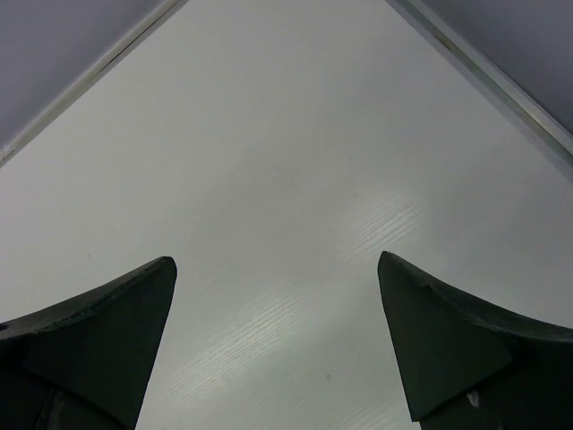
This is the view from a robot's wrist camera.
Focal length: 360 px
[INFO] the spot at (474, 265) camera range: 322mm
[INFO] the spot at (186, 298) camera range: 384mm
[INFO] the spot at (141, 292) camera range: 115mm
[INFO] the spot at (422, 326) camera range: 102mm
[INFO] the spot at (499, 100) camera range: 343mm
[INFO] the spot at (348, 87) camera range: 377mm
